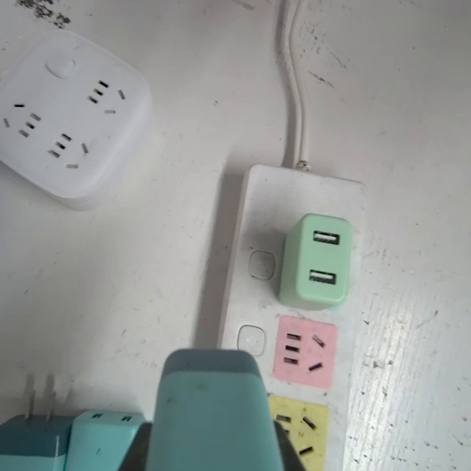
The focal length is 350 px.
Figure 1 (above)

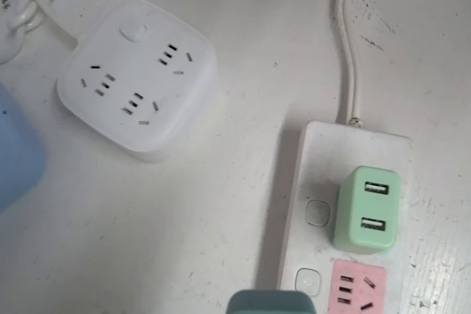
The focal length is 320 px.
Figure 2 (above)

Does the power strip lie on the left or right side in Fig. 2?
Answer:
Right
